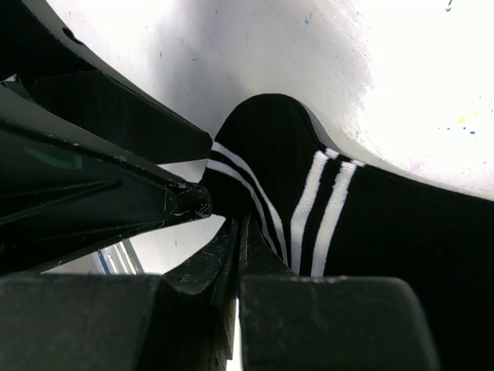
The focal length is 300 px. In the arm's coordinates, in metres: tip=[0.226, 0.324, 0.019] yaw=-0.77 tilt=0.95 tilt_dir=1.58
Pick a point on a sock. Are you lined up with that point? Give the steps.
Sock: pixel (335, 216)
Spot straight below the gripper: (254, 217)
Error right in the image ≈ 0.049 m
Error up in the image ≈ 0.016 m
Image right, in the arm's axes = (cos(yaw), sin(yaw)) = (cos(-0.77), sin(-0.77)) = (0.718, -0.696)
Image up, in the arm's axes = (-sin(yaw), cos(yaw)) = (0.696, 0.718)
Move = error right × image right + error up × image up = 0.049 × (0.718, -0.696) + 0.016 × (0.696, 0.718) = (0.046, -0.023) m
New position = tip + move = (0.226, 0.324) + (0.046, -0.023) = (0.272, 0.301) m
Distance to move = √(0.046² + (-0.023)²) = 0.051 m
Lined up (within 0.02 m)? 0.051 ≥ 0.02, so no
